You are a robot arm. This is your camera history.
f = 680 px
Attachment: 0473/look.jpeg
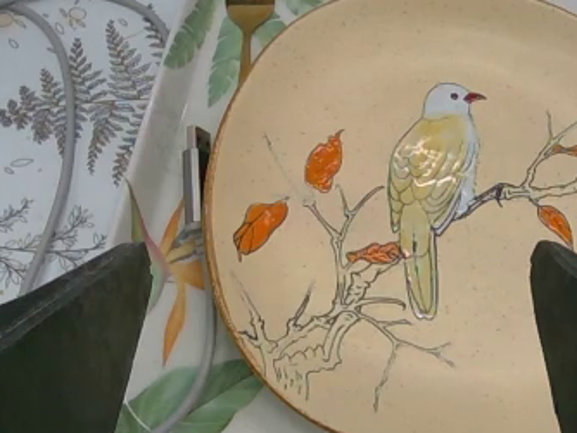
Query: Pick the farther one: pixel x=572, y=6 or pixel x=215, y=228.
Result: pixel x=572, y=6
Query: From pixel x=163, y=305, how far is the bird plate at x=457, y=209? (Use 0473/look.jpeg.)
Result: 12.7 cm
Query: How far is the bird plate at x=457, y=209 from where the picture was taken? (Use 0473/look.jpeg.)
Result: 28.1 cm
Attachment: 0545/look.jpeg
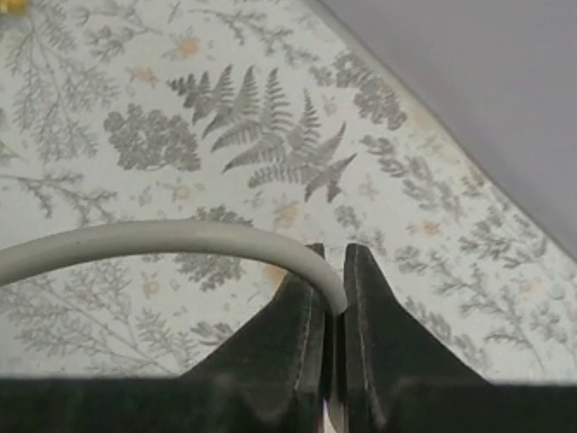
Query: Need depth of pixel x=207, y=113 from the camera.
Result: 52.9 cm
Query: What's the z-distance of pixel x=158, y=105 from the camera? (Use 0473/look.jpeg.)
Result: 29.3 cm
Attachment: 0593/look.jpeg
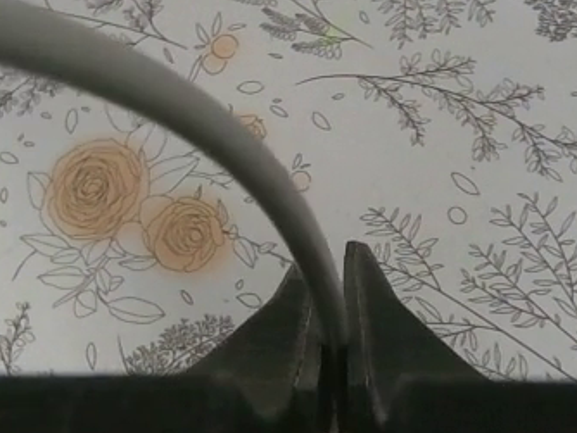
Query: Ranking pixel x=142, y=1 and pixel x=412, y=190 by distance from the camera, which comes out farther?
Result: pixel x=142, y=1
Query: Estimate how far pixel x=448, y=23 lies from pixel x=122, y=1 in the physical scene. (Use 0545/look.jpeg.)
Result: 25.8 cm
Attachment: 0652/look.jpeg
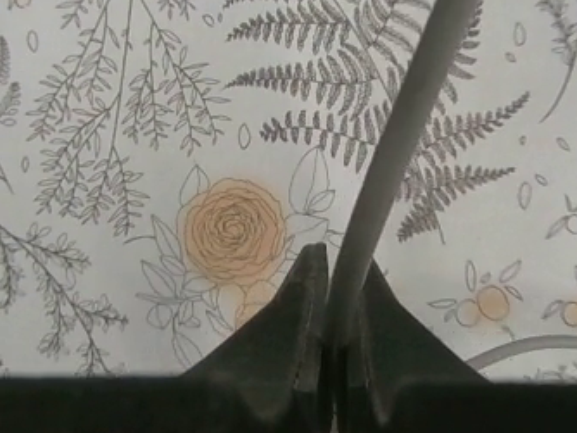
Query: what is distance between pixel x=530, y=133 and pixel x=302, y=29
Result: 9.3 cm
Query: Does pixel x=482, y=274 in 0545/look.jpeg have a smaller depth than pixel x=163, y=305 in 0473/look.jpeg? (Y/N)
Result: N
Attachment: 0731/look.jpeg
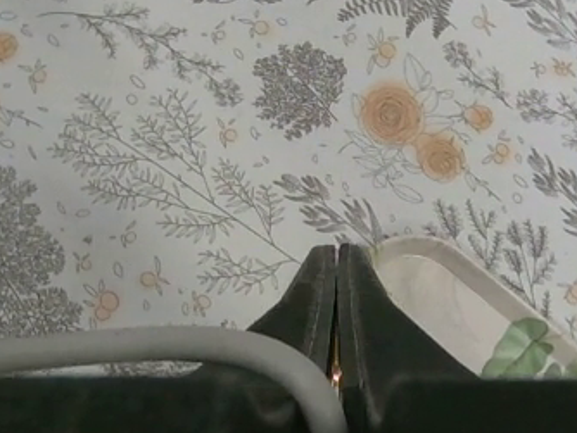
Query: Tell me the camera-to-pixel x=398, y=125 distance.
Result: 42.2 cm
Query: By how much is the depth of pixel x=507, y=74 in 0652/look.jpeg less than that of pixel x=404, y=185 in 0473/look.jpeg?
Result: 4.1 cm
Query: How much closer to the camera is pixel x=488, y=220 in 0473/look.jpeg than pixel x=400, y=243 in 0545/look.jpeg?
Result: 26.1 cm
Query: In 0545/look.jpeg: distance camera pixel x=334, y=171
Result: 54.3 cm
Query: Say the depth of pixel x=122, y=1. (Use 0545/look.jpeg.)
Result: 53.7 cm
